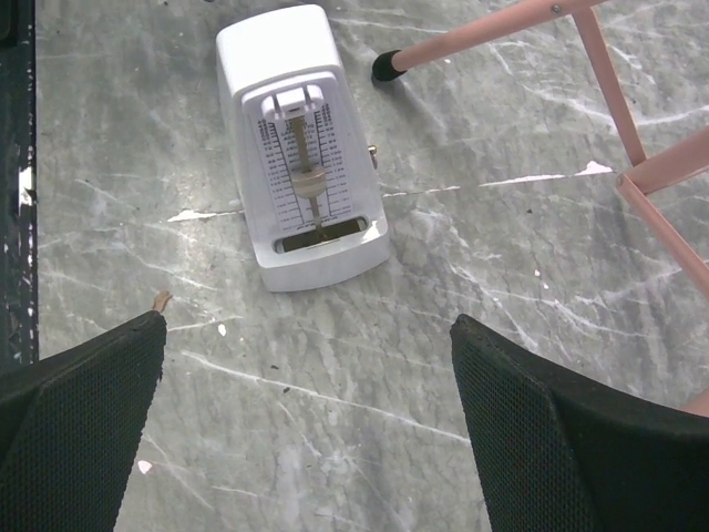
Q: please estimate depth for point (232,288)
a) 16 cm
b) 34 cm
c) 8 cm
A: b) 34 cm
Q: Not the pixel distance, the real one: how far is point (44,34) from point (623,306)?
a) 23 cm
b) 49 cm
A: b) 49 cm
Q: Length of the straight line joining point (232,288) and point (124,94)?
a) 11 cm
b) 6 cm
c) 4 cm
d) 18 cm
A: d) 18 cm
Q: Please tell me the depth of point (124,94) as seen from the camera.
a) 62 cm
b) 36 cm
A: b) 36 cm
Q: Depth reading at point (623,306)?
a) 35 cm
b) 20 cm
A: a) 35 cm
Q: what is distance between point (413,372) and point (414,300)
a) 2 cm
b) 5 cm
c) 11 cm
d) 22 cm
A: b) 5 cm
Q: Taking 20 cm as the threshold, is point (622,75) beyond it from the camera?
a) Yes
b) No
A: a) Yes
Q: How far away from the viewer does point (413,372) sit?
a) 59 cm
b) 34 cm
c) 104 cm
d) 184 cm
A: b) 34 cm
